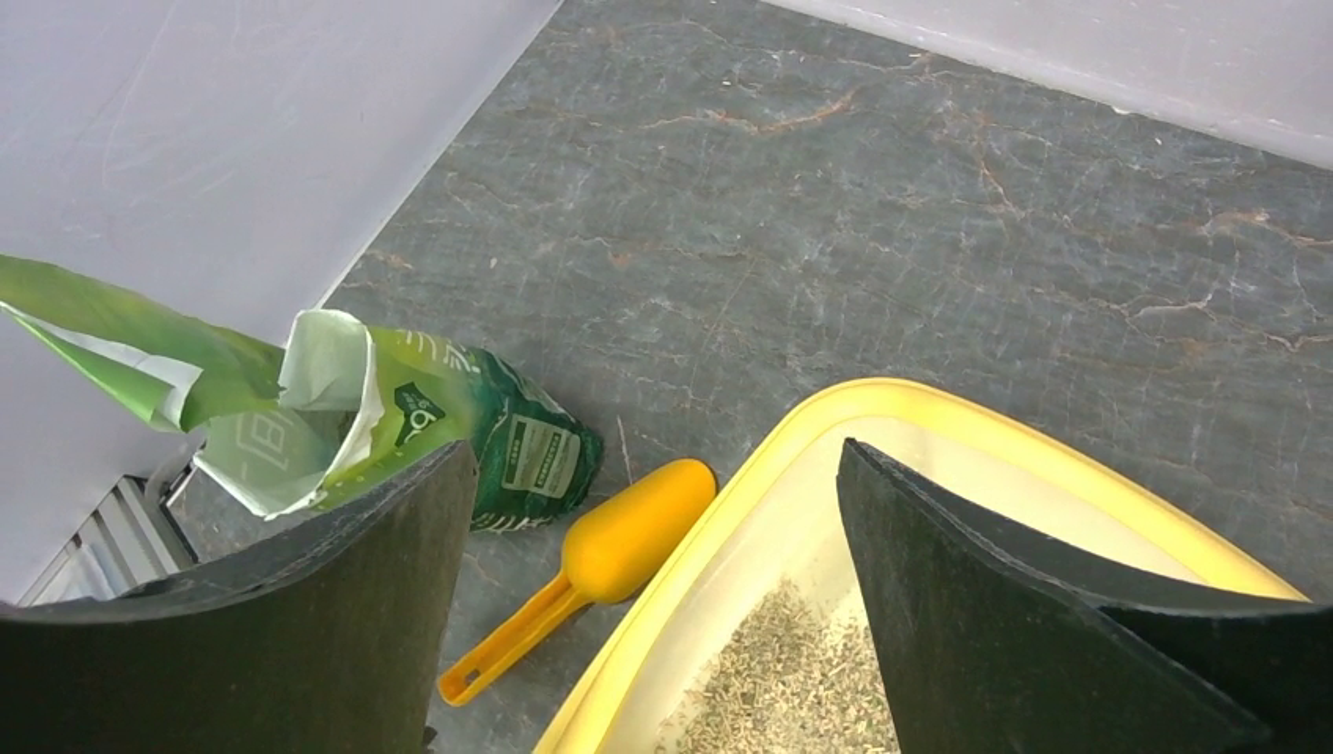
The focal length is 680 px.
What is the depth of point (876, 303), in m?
0.465
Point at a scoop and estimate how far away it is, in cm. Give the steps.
Pixel: (623, 541)
Opposite edges: (459, 704), (701, 462)
Apparent size = √((701 - 459)² + (704 - 462)²) = 342 px
Physical size ≈ 22.8 cm
Depth = focal length × physical size / apparent size = 680 × 22.8 / 342 = 45.3 cm
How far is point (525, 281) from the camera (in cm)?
58.5
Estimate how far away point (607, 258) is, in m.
0.561
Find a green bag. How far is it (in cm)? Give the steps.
Pixel: (321, 415)
Opposite edges: (274, 515), (308, 311)
Apparent size = √((308 - 274)² + (515 - 311)²) = 207 px
Physical size ≈ 9.3 cm
Depth = focal length × physical size / apparent size = 680 × 9.3 / 207 = 30.6 cm
